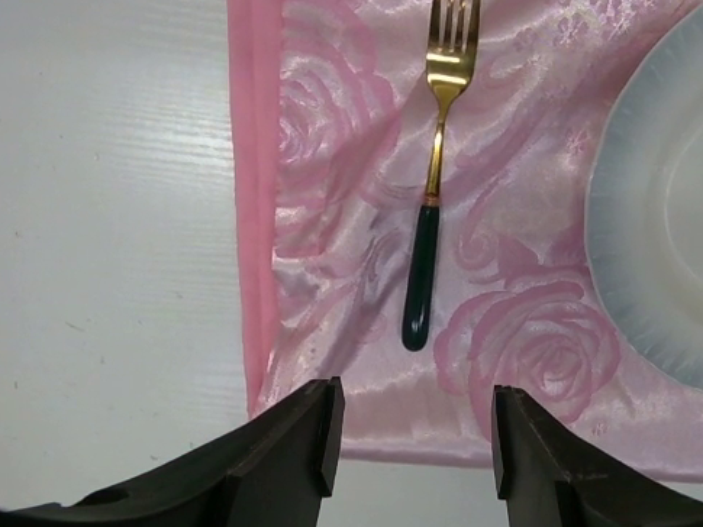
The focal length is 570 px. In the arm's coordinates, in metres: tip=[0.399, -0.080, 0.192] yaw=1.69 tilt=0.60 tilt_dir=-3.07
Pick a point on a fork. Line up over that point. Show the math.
Fork: pixel (454, 45)
Where the gripper would land: (417, 278)
Gap right in the picture ≈ 0.019 m
Gap up in the picture ≈ 0.115 m
Picture right, in the arm's axes = (cos(yaw), sin(yaw)) = (cos(1.69), sin(1.69)) = (-0.119, 0.993)
Picture up, in the arm's axes = (-sin(yaw), cos(yaw)) = (-0.993, -0.119)
Move = gap right · picture right + gap up · picture up = 0.019 · (-0.119, 0.993) + 0.115 · (-0.993, -0.119) = (-0.116, 0.005) m
Target = tip + move = (0.399, -0.080) + (-0.116, 0.005) = (0.283, -0.075) m
Distance to move = √((-0.116)² + 0.005²) = 0.116 m
Lined up before the move (within 0.02 m)? 0.116 ≥ 0.02, so no
